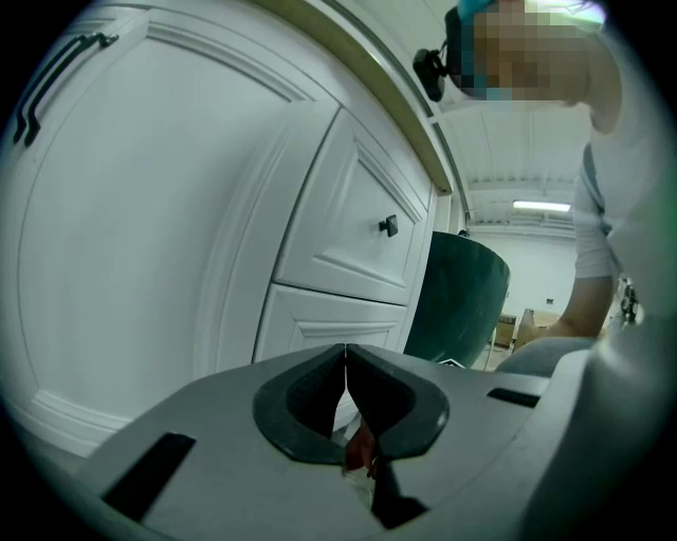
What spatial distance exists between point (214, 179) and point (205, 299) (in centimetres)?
8.7

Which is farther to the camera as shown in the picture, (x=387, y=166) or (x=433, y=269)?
(x=433, y=269)

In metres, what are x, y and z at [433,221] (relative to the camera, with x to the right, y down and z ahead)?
(0.230, -0.119, 0.354)

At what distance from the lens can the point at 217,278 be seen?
98mm

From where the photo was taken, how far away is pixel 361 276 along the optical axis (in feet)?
0.665

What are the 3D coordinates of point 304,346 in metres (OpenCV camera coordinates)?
(-0.038, 0.082, 0.159)

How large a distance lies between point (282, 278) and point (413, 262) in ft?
0.875

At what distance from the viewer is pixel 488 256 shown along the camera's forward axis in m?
0.408

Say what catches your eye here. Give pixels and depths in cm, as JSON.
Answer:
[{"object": "cabinet", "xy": [212, 211], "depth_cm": 9.1}]

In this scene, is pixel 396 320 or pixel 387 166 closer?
pixel 387 166

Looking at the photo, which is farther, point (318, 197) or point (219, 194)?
point (318, 197)

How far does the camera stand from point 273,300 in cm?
13.0

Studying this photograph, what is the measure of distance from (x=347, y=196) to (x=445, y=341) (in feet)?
1.888

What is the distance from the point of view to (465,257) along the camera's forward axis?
1.414 feet

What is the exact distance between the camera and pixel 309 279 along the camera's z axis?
15.2 centimetres

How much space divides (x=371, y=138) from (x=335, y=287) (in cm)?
20.3

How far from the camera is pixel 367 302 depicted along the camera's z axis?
219mm

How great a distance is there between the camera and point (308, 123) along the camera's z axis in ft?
0.399
